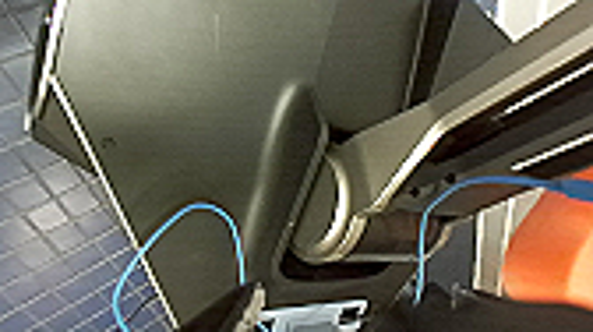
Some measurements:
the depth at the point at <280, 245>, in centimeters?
About 33.4 cm
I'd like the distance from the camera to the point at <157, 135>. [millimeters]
About 270 mm
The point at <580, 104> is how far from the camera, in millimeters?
About 196 mm
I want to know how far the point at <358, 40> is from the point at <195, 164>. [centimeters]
About 25.8 cm
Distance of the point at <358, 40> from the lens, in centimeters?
About 39.9 cm
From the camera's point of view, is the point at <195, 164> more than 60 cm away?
No
